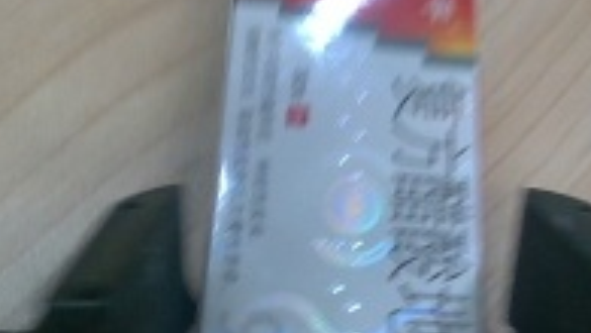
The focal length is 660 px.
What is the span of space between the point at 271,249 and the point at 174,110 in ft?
0.156

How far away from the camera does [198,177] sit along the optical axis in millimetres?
123

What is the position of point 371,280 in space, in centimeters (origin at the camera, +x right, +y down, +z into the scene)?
(1.1, 1.6, 9.1)

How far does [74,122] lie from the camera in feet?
0.416

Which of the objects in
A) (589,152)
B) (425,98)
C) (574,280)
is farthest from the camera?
(589,152)

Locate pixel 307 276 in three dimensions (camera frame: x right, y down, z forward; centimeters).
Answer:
(0.2, 1.5, 9.1)

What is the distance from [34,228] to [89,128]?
2.2 cm

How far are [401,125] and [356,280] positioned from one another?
0.080 feet

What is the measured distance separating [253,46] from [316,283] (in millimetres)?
38

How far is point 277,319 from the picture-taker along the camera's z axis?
0.088m

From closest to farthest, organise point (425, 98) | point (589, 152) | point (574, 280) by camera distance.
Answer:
point (574, 280) < point (425, 98) < point (589, 152)

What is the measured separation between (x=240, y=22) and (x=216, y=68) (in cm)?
2.7

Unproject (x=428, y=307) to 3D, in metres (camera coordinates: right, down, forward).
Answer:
(0.018, 0.019, 0.090)

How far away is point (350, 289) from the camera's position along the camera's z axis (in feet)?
0.297

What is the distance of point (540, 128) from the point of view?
5.01 inches

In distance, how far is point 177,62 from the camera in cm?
13.2

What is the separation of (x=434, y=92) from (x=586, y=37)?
52mm

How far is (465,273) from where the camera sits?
0.091m

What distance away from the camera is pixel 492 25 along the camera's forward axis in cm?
13.6

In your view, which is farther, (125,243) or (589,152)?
(589,152)

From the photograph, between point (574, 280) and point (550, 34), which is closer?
point (574, 280)

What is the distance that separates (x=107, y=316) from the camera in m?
0.068

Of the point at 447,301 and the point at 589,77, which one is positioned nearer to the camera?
the point at 447,301
